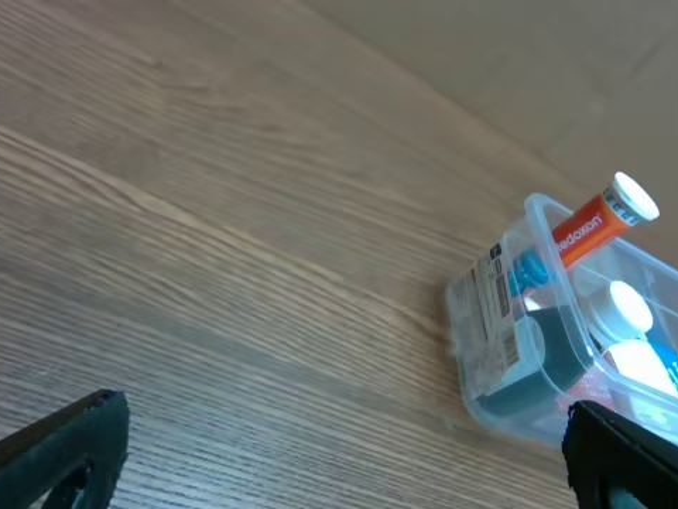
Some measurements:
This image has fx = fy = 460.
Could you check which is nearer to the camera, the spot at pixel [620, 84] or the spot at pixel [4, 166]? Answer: spot at pixel [4, 166]
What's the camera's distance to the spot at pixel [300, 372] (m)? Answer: 0.245
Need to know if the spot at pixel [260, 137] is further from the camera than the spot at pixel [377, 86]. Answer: no
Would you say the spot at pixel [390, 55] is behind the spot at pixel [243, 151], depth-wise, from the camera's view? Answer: yes
